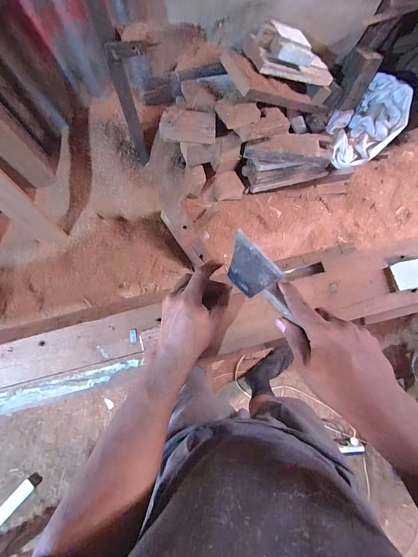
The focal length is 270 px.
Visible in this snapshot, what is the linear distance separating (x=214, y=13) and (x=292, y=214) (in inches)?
32.21

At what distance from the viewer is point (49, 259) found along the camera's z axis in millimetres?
1055

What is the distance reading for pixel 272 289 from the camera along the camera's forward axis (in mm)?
354

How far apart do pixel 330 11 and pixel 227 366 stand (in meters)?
1.39

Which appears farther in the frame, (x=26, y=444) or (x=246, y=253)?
(x=26, y=444)

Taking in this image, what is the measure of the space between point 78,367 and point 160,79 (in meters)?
0.95

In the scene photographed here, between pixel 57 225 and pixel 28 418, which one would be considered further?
pixel 28 418

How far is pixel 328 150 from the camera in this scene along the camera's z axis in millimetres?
1134

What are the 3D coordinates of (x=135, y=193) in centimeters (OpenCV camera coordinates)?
(-29.4, -34.0, 109.8)

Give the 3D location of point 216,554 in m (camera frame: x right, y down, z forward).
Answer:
(0.005, 0.212, 0.210)

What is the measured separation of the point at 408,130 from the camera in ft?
4.31

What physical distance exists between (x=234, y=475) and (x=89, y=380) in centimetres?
26.1

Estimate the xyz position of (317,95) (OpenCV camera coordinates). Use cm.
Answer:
(43.3, -72.9, 108.8)

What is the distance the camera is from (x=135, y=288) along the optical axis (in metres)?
1.05

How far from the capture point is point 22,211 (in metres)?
0.93

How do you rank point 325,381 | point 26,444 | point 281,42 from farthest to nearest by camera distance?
1. point 26,444
2. point 281,42
3. point 325,381

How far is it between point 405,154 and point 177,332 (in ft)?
5.52

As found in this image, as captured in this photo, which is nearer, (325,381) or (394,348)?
(325,381)

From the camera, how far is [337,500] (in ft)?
0.98

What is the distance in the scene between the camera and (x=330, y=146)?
3.768 ft

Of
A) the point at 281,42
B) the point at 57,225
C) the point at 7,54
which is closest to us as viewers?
the point at 7,54

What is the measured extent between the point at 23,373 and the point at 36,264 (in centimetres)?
75.3

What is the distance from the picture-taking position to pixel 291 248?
1.36 meters
